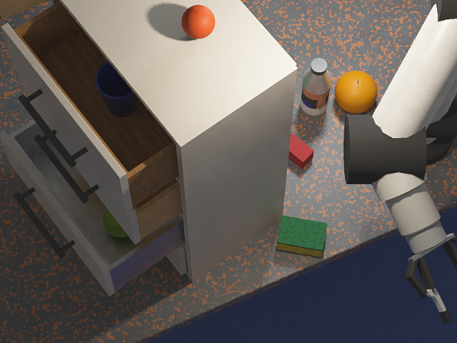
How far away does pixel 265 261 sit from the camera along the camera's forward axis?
231.7 centimetres

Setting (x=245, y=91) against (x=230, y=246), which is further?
(x=230, y=246)

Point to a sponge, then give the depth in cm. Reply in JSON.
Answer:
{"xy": [301, 236], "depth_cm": 229.8}

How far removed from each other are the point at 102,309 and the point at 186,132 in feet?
2.032

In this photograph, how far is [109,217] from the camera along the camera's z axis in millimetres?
2124

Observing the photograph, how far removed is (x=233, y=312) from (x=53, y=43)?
115.8cm

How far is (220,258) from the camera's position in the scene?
2294 millimetres

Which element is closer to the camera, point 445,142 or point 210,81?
point 210,81

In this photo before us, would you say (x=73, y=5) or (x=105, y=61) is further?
(x=105, y=61)

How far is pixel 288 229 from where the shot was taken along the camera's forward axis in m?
2.303

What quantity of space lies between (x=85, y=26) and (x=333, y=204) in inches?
28.38

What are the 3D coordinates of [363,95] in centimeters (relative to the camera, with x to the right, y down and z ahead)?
(25.9, -14.6, 238.0)

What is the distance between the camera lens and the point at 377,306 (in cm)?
296.2

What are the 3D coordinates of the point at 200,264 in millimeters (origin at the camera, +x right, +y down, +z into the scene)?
(-51, 167, 2243)

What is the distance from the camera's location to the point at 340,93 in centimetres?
239.4

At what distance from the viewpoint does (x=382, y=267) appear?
3002mm

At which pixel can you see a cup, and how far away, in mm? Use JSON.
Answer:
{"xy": [116, 91], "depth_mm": 1951}

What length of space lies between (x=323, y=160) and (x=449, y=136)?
24.7cm

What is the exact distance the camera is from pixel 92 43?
1993 millimetres
